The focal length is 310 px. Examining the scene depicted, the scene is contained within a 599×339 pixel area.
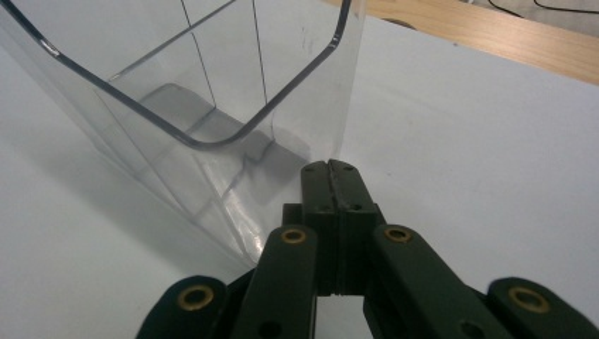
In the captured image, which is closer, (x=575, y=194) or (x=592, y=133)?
(x=575, y=194)

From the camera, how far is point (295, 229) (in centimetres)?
7.2

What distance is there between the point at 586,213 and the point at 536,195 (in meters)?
0.02

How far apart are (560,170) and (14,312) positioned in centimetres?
25.4

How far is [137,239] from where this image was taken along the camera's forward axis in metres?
0.14

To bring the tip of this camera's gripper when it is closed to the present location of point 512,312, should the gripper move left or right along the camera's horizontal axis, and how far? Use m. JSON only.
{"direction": "right", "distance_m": 0.028}

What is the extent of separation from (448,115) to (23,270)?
0.22 meters

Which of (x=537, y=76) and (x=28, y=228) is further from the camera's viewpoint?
(x=537, y=76)

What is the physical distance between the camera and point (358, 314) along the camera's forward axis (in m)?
0.12

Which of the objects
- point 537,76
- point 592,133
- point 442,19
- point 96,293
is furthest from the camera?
point 442,19

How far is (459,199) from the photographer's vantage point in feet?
0.48

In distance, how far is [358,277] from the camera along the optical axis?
0.08 meters

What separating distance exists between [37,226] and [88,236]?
0.086ft

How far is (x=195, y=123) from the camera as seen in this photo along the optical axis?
0.18m

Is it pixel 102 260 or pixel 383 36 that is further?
pixel 383 36

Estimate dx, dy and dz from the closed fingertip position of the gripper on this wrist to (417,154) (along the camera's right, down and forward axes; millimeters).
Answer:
(54, -14, 50)

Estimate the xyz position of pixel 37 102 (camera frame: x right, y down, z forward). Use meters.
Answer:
(-0.161, -0.041, 0.188)

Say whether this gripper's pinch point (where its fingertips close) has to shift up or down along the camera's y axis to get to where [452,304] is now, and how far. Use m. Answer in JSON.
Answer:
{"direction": "down", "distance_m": 0.016}

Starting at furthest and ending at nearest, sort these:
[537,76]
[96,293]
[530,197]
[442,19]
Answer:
1. [442,19]
2. [537,76]
3. [530,197]
4. [96,293]

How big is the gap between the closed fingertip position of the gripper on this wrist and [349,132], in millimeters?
68

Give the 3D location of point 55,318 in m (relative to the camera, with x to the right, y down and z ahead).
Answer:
(-0.096, 0.059, 0.120)

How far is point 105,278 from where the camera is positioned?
12.8 centimetres

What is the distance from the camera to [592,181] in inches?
5.96

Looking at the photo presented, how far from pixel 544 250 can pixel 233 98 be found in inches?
6.97

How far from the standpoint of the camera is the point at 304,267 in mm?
61

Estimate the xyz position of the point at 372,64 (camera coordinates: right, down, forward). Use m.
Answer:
(0.049, -0.069, 0.203)

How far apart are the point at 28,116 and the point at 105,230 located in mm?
103
